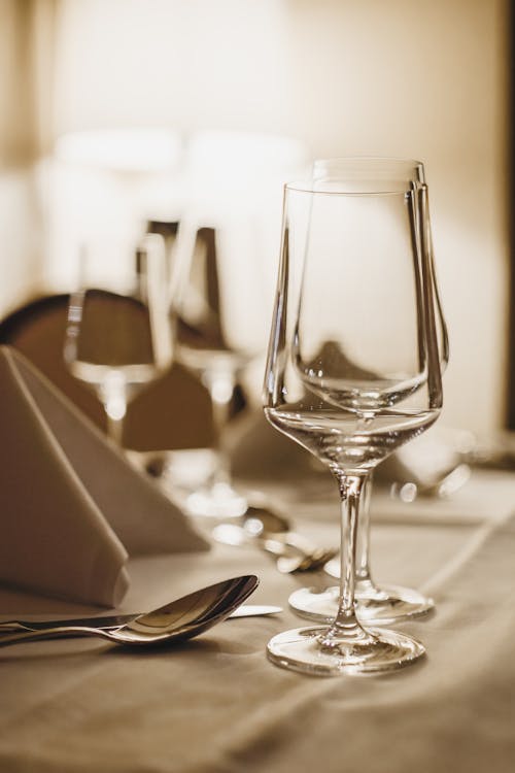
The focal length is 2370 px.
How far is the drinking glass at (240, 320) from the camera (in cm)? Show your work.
Endpoints: (252, 132), (189, 510)
Physical size ≈ 24.6 cm
Size in pixels = √((252 − 189)² + (510 − 132)²) = 383 px
Distance = focal length × physical size / size in pixels = 2370 × 24.6 / 383 = 152.2 cm
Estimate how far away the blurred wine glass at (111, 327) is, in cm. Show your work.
Endpoints: (159, 235), (117, 444)
Physical size ≈ 12.8 cm
Size in pixels = √((159 − 117)² + (444 − 235)²) = 213 px
Distance = focal length × physical size / size in pixels = 2370 × 12.8 / 213 = 142.4 cm
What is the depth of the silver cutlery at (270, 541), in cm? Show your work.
Endpoints: (225, 522), (324, 568)
Physical size ≈ 5.7 cm
Size in pixels = √((324 − 225)² + (568 − 522)²) = 109 px
Distance = focal length × physical size / size in pixels = 2370 × 5.7 / 109 = 123.9 cm
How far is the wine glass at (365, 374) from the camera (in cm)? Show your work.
Endpoints: (371, 160), (365, 622)
Physical size ≈ 21.3 cm
Size in pixels = √((371 − 365)² + (622 − 160)²) = 462 px
Distance = focal length × physical size / size in pixels = 2370 × 21.3 / 462 = 109.3 cm
